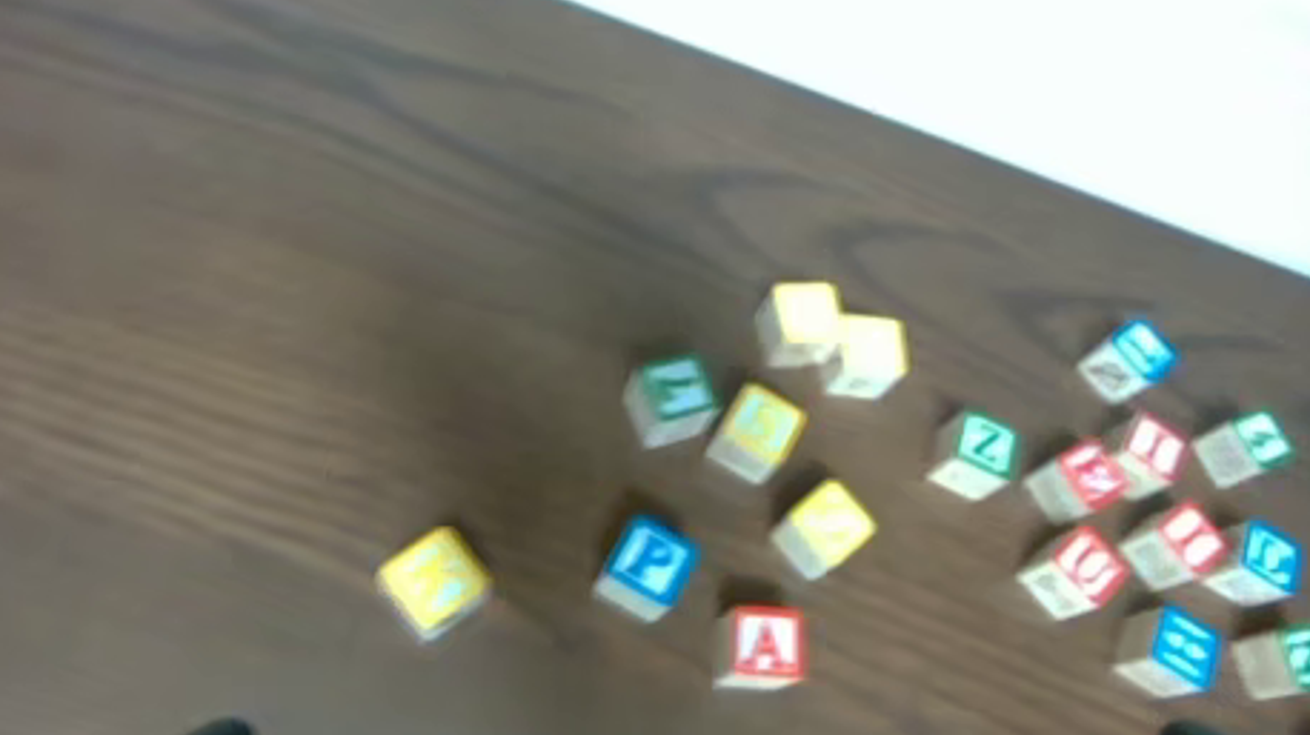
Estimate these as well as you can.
1. Is the 1.4 centimetres opening of the gripper wide enough for the blue-faced cube at column 653, row 559? Answer yes or no.
No
2. Is the gripper opening of 7.2 centimetres too narrow to fit around the yellow cube at column 433, row 579? Answer yes or no.
No
3. On the screen, to get to the blue-edged cube at column 1168, row 650, which vertical direction does the yellow block at column 833, row 521 need to take?
Down
4. how far and which way, in camera directions (left/right, up/down, forward/back), is the blue-faced cube at column 653, row 559 from the yellow cube at column 433, row 579? Use cm.
Right: 8.4 centimetres / up: 0.5 centimetres / forward: 2.5 centimetres
5. Consider the yellow cube at column 433, row 579. Is the blue-edged cube at column 1168, row 650 to its right or its left in the image?
Right
6. Is the yellow block at column 833, row 521 to the left or right of the yellow cube at column 433, row 579 in the image?
Right
